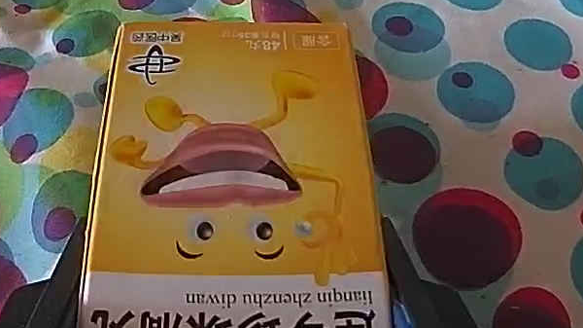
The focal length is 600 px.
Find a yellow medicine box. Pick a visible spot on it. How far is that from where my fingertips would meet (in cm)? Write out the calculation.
Where the fingertips would meet: at (237, 244), depth ≈ 12.9 cm
Yellow medicine box: at (236, 295), depth ≈ 9.1 cm
Ahead = object depth - fingertip depth = 9.1 - 12.9 = -3.8 cm
Right of the fingertips ≈ -0.1 cm
Down from the fingertips ≈ -0.2 cm
Distance = √(ahead² + right² + down²) = √((-3.8)² + (-0.1)² + (-0.2)²) = 3.8 cm
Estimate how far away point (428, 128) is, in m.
0.162
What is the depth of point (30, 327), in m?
0.082
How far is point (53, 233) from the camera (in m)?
0.150
